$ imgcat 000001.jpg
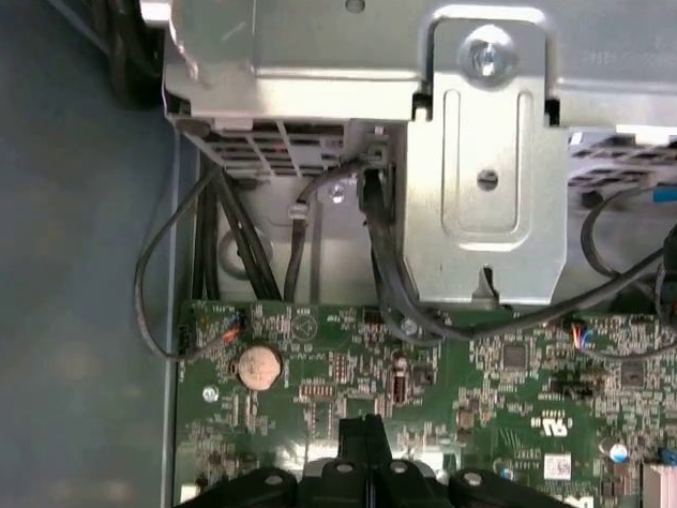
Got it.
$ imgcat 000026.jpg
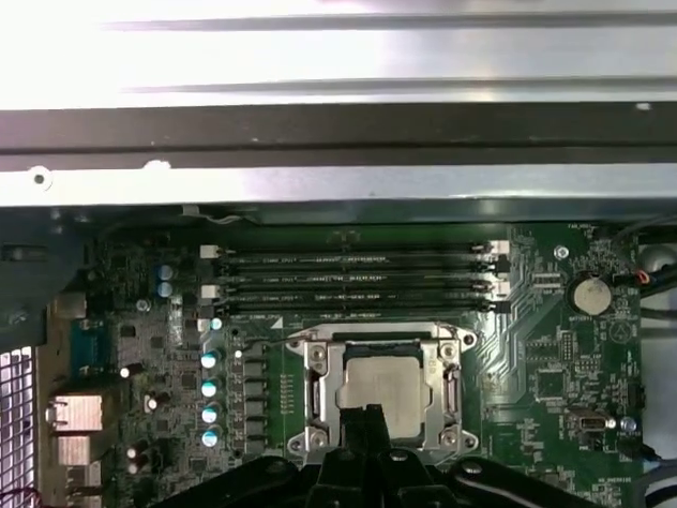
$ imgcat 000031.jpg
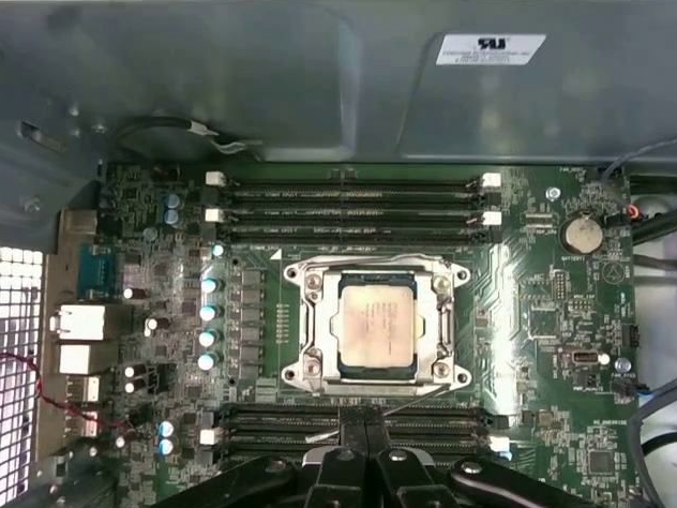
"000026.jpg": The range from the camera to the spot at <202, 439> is 0.219 meters.
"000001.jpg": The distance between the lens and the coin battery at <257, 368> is 0.198 meters.
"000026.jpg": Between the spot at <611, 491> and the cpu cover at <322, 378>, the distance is 0.170 meters.
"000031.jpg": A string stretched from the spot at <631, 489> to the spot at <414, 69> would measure 0.243 meters.
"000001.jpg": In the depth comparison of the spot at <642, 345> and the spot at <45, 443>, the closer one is the spot at <45, 443>.
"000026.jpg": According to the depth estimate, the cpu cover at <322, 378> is 0.221 meters from the camera.
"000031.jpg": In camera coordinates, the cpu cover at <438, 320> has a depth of 0.227 meters.
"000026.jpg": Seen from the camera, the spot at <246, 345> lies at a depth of 0.221 meters.
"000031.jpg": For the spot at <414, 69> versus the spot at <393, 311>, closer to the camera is the spot at <414, 69>.
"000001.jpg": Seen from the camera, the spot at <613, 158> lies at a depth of 0.160 meters.
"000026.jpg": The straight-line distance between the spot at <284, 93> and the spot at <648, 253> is 0.236 meters.
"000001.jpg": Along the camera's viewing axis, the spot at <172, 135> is 0.194 meters out.
